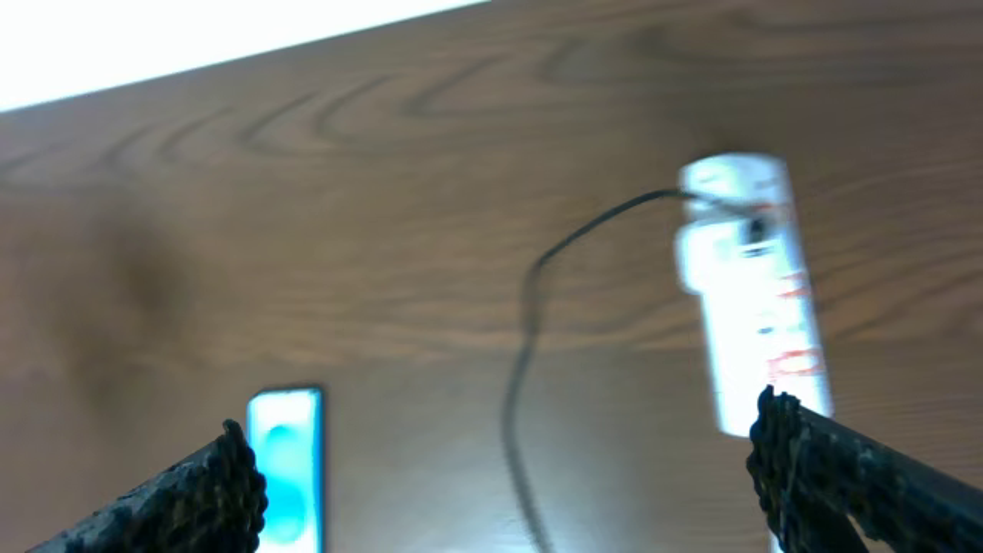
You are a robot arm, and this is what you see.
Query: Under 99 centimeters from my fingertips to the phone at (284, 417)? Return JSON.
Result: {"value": true}
